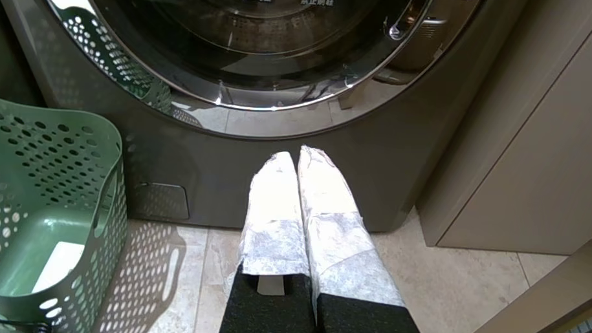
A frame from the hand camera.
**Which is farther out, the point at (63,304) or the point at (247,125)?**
the point at (247,125)

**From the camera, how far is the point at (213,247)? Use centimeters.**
The camera is 85.5 centimetres from the point at (213,247).

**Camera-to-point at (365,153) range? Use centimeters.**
The point at (365,153) sits about 70.8 centimetres away.

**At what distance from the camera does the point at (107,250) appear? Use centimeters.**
66.7 centimetres.

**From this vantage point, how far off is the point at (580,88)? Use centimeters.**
58.7 centimetres.

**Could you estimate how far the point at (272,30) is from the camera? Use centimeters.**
The depth is 53.3 centimetres.

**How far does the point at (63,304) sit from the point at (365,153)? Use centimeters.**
Looks like 49.6 centimetres.

